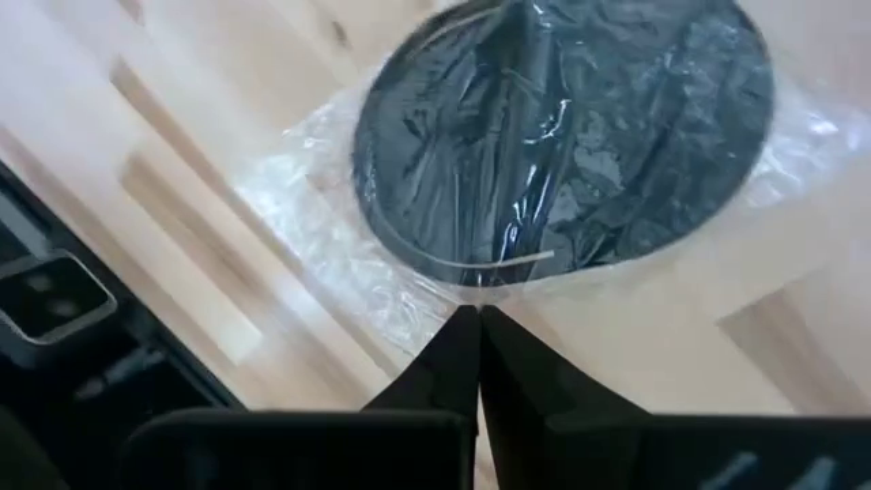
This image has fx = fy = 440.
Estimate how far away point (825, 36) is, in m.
0.126
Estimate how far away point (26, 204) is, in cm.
25.5
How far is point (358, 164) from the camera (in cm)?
18.3
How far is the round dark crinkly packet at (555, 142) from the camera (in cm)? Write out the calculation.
Physical span ≈ 14.4 cm
Opposite edges: (354, 142), (764, 142)
Span in the image = 764 - 354 = 410 px
Distance = focal length · physical span / span in the image = 440 · 14.4 / 410 = 15.5 cm
